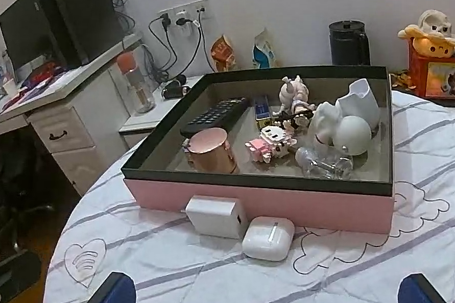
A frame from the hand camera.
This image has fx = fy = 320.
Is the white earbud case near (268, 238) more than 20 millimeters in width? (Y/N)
Y.
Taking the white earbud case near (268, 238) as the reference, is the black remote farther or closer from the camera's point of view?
Farther.
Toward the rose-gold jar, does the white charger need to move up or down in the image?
Up.
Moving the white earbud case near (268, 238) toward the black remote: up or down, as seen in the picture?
Up.
